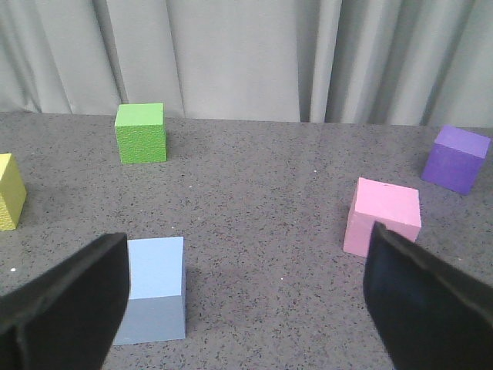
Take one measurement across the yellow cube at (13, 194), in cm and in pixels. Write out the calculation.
True span ≈ 8.2 cm
Edge pixels: (13, 156), (13, 229)
Apparent span = 229 − 156 = 73 px
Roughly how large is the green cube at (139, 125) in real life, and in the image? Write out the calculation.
True span ≈ 8.1 cm
Edge pixels: (139, 104), (141, 162)
Apparent span = √((141 − 139)² + (162 − 104)²) = 58 px
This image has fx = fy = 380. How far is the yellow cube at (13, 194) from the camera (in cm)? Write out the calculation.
Distance from the camera = focal length × true span / apparent span = 380 × 8.2 / 73 = 42.7 cm
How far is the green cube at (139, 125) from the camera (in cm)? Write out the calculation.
Distance from the camera = focal length × true span / apparent span = 380 × 8.1 / 58 = 53.1 cm
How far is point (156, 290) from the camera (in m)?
0.29
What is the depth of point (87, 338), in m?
0.08
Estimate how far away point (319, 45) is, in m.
0.58
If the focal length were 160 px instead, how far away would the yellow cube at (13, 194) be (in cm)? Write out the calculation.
Distance from the camera = focal length × true span / apparent span = 160 × 8.2 / 73 = 18.0 cm
